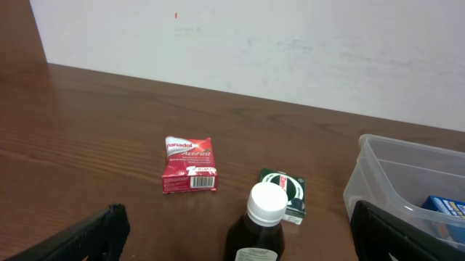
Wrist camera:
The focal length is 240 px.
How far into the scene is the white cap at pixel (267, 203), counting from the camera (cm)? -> 17.5 cm
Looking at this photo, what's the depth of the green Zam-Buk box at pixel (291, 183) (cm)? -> 31.8 cm
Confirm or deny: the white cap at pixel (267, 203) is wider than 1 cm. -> Yes
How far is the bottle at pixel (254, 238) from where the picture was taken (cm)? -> 18.7 cm
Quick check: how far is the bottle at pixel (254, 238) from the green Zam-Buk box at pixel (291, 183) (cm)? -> 14.5 cm
